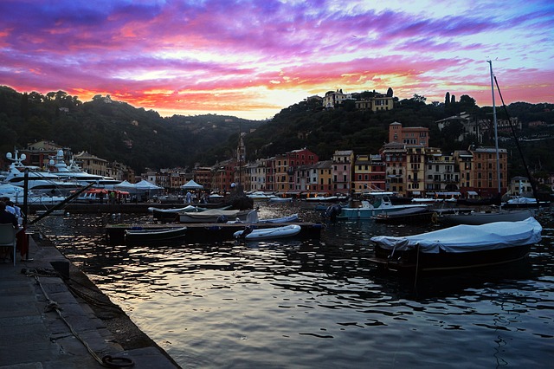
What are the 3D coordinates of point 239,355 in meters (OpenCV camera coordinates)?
(-0.76, 3.44, 9.38)

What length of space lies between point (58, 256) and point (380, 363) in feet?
37.8

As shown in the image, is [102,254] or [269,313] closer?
[269,313]

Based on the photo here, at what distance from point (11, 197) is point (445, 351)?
50.8 metres

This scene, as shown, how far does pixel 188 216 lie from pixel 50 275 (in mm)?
26488

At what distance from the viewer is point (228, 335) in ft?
34.9

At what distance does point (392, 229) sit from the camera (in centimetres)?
4009

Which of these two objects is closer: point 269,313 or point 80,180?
point 269,313

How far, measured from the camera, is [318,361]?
906 centimetres

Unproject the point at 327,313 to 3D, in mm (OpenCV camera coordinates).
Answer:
(1365, 3489, 12570)

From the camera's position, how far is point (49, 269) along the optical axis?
501 inches

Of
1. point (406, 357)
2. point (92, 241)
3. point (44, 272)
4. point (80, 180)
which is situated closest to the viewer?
point (406, 357)

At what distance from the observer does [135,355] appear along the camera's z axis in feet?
21.4

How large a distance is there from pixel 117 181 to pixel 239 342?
60507mm

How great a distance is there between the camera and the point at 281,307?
13.3 m

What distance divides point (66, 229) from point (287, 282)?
25.8 metres

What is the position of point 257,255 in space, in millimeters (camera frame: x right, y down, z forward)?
(-989, 3628, 23688)

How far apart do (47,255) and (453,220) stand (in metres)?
36.1

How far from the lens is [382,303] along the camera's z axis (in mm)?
13789

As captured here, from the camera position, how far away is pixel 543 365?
907 centimetres

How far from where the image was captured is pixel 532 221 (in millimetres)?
24531

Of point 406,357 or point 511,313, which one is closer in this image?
point 406,357

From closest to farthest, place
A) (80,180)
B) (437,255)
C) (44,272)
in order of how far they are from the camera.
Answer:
1. (44,272)
2. (437,255)
3. (80,180)
